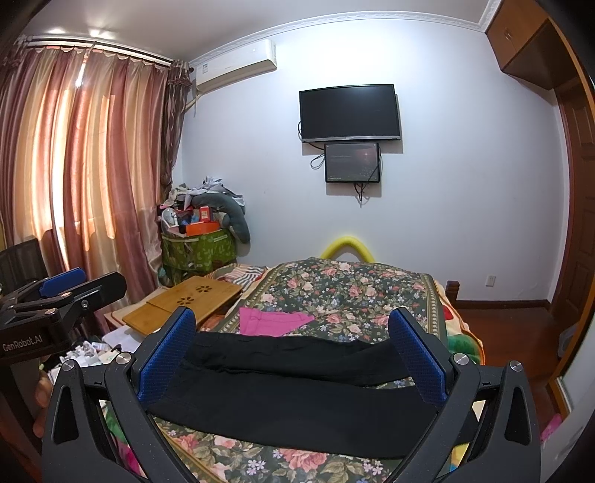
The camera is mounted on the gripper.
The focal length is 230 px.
1. What's the depth to the point at [298, 227]?
186 centimetres.
2. How far back is the point at [172, 181] relative to the point at [417, 218], as seen by the camera?
61 centimetres.
3. What depth would a depth sensor at the camera report for the point at [218, 114]?
187 centimetres.
4. How far back from the lens is the point at [258, 403]?
32 centimetres.
5. How far does the point at [269, 248] lie from the point of view of this shot?
201 centimetres.
